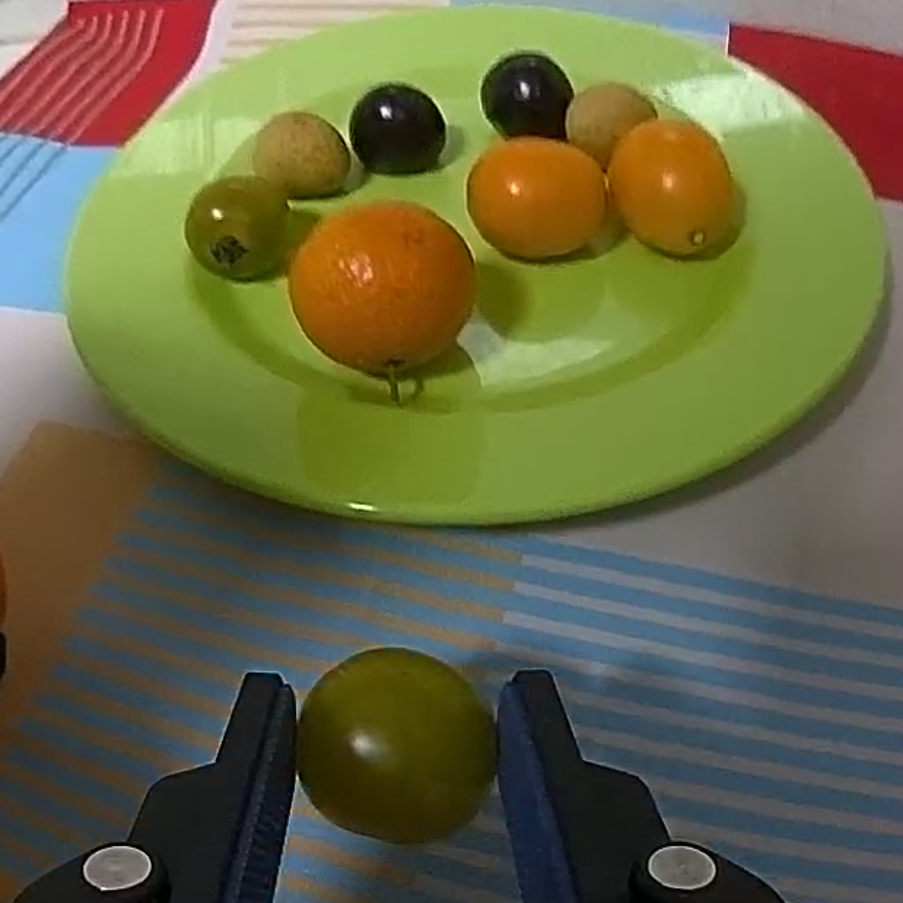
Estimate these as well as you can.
[request] After turning the image a quarter turn counterclockwise, would the green fruit near column 394, row 753 sit above or below the orange near column 531, row 193?
[reply] below
[request] Should I tell a person facing the camera to turn to their left from the orange near column 531, row 193 to find the green fruit near column 394, row 753?
[reply] no
[request] If the image were displayed upside down on a monitor, which of the green fruit near column 394, row 753 or the orange near column 531, row 193 would a viewer see further down the screen?
[reply] the orange
[request] If the camera's near clipping plane were pushed steadily outward, which of the orange near column 531, row 193 or the green fruit near column 394, row 753 would get clipped first?
[reply] the green fruit
